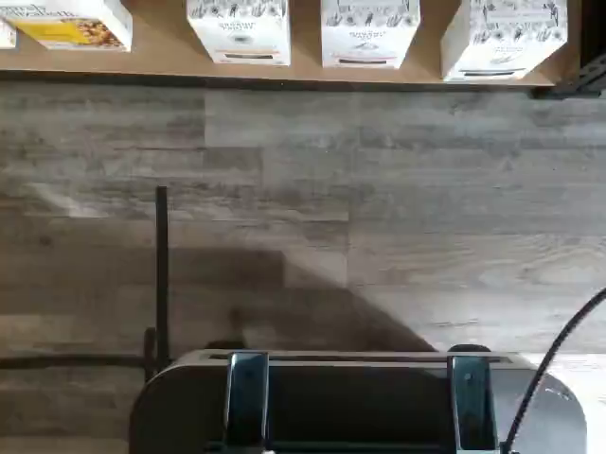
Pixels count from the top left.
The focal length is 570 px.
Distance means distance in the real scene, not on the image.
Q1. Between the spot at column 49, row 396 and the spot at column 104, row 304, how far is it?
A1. 182 mm

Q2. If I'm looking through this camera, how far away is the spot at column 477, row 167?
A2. 954 mm

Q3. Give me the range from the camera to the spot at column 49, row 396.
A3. 972 mm

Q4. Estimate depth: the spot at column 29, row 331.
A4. 974 mm

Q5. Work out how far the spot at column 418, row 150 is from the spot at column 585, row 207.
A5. 289 mm

